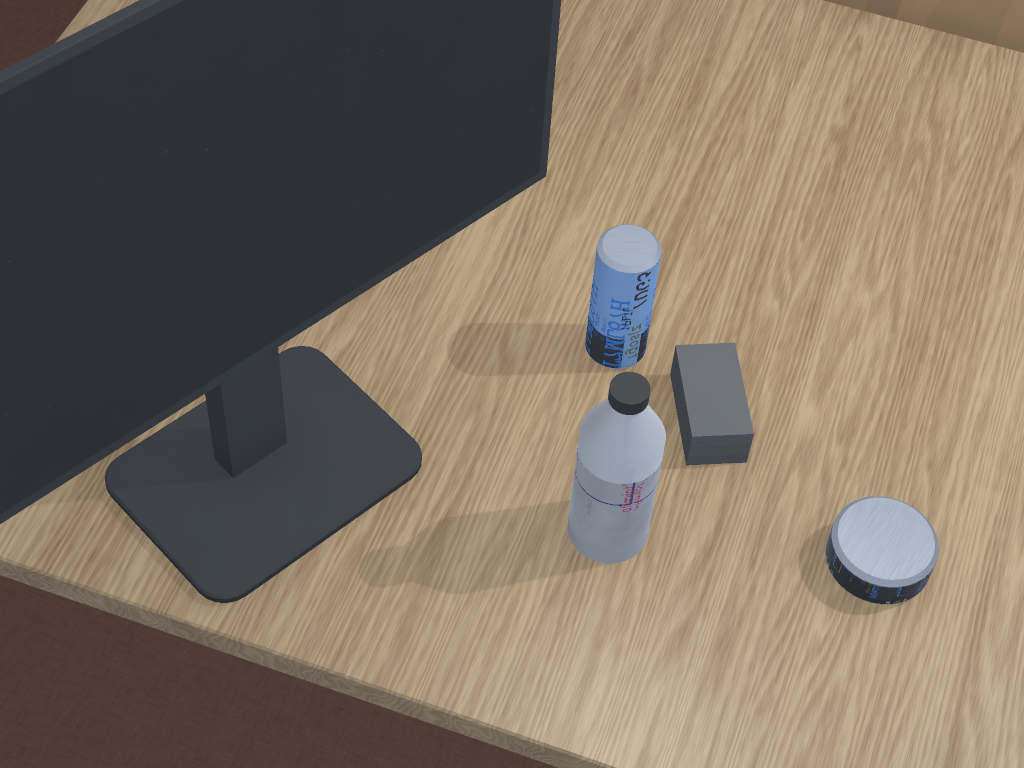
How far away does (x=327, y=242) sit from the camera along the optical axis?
132.3cm

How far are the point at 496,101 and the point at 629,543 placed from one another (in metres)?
0.360

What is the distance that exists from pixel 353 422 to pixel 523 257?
24.4 centimetres

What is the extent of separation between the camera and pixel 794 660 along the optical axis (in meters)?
1.391

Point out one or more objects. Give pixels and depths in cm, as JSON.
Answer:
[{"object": "bottle", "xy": [616, 472], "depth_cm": 133.7}, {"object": "can", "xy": [622, 295], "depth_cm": 147.6}]

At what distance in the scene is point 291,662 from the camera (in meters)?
1.378

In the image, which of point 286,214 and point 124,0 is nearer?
point 286,214

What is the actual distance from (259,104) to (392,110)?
0.134m

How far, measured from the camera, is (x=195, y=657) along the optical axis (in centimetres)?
228.3

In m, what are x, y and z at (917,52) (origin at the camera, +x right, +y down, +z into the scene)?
(0.411, -0.336, 1.824)

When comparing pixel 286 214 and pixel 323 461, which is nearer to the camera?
pixel 286 214

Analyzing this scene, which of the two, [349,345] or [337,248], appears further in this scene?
[349,345]

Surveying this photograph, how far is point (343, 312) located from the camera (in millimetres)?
1583

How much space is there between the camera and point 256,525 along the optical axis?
1.433m

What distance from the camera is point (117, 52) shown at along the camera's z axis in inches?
41.25

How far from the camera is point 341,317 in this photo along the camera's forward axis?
158.0 centimetres

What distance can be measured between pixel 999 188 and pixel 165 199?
88.2 cm

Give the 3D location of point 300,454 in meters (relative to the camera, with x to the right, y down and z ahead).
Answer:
(-0.174, 0.058, 1.477)
